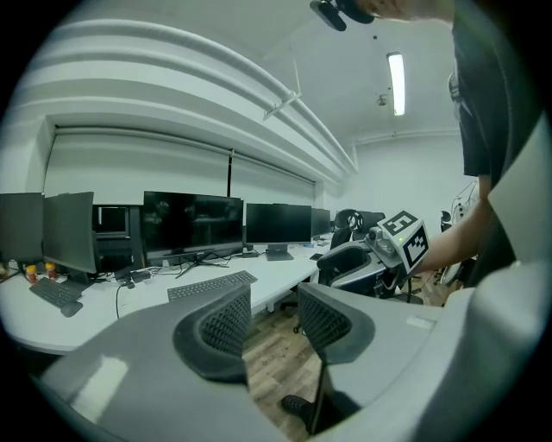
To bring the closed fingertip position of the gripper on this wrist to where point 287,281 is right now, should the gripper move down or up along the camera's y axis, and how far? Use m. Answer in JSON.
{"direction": "down", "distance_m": 0.279}

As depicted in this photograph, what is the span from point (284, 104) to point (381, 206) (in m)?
2.824

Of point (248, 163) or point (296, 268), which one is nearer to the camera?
point (296, 268)

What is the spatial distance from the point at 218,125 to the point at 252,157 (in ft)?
1.797

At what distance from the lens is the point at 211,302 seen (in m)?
0.071

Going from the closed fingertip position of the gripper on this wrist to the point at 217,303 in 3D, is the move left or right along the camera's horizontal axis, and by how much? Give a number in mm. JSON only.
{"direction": "left", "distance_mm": 46}

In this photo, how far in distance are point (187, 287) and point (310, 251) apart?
1048mm

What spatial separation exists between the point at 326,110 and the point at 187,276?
297.6cm

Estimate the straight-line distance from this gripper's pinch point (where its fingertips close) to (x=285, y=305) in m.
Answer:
1.517

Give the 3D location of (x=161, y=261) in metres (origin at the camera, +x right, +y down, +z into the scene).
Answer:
(-0.727, 0.263, 0.649)

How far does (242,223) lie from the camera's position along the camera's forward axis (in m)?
0.947

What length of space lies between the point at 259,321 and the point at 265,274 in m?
0.805

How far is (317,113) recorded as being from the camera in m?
1.959

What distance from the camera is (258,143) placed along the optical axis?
1.279m

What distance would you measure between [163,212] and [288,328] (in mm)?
1391

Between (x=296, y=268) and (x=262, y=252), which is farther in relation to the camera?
(x=262, y=252)

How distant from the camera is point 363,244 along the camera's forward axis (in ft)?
0.761

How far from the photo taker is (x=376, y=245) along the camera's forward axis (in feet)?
0.651

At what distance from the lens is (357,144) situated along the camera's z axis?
2544 mm

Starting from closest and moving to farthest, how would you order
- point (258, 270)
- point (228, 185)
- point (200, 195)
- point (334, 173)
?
1. point (200, 195)
2. point (258, 270)
3. point (228, 185)
4. point (334, 173)

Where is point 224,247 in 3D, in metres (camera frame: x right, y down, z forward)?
(-0.354, 0.189, 0.849)

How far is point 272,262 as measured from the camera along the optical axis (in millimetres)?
930

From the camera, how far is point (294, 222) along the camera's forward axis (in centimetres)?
105.8

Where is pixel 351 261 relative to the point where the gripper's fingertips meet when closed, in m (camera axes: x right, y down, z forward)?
(0.152, 0.035, 0.138)

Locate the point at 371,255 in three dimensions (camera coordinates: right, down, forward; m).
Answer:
(0.169, 0.063, 0.197)

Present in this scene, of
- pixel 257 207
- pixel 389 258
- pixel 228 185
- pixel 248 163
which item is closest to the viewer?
pixel 389 258
